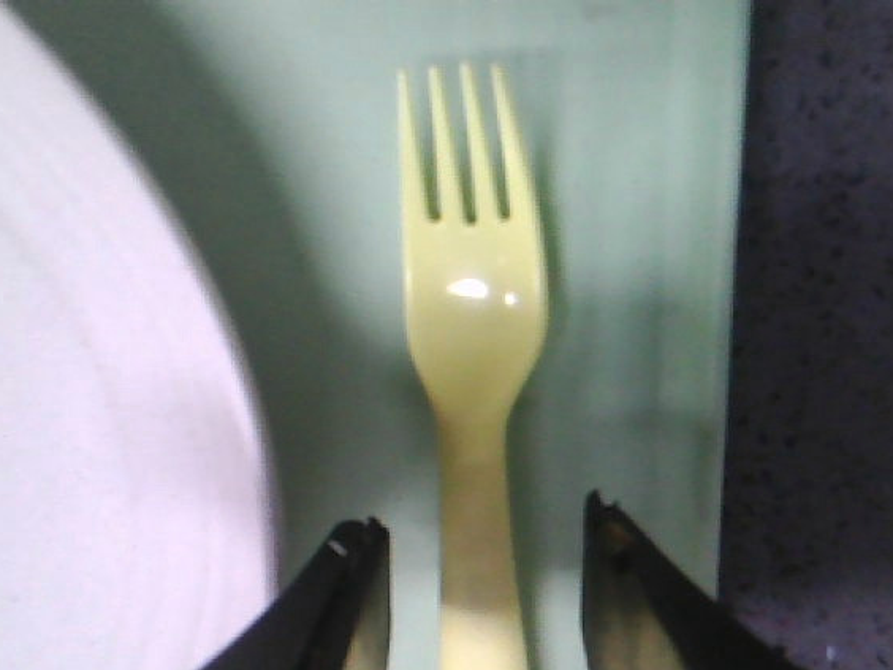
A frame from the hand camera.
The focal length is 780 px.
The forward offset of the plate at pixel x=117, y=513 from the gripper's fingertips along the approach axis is 30 mm.
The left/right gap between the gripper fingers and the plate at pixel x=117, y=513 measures 69 mm left.
